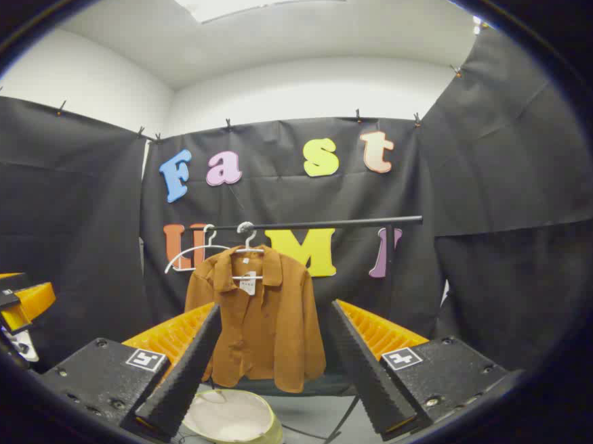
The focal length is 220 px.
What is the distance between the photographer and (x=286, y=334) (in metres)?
0.60

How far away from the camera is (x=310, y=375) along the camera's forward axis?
2.014 feet

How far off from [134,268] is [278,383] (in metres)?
1.09

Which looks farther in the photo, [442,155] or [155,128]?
[155,128]

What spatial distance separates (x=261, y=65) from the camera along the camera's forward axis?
5.724 ft

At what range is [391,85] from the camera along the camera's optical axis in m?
1.52

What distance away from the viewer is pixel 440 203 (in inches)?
38.47

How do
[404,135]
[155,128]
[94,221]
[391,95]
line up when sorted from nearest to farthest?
[94,221], [404,135], [391,95], [155,128]

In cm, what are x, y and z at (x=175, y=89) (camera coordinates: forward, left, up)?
(185.2, 140.8, 185.5)

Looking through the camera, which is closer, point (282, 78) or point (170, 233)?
point (170, 233)

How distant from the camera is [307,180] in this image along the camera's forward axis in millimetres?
1164

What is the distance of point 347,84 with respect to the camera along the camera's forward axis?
157.1 centimetres

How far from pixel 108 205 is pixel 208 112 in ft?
4.61

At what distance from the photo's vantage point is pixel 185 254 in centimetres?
114.9

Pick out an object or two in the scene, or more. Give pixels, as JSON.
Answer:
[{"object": "white hanger", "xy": [248, 245]}, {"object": "grey floor", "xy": [312, 411]}]

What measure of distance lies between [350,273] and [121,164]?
60.65 inches

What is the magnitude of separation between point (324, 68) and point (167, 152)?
1738 mm

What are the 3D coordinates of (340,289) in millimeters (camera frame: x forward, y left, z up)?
(1052, -232, -391)
